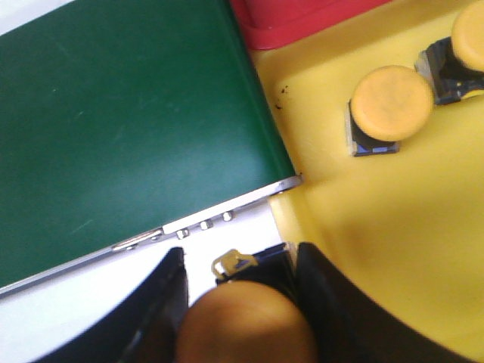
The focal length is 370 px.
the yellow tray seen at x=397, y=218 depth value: 25.1 centimeters
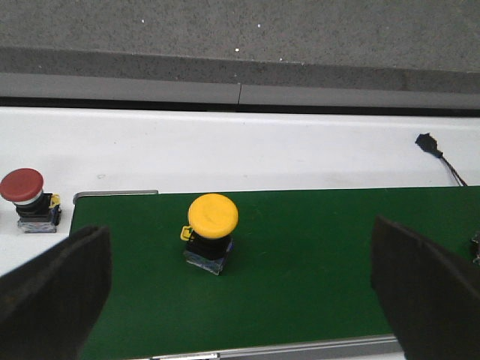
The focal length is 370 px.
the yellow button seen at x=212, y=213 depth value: 27.5 centimeters
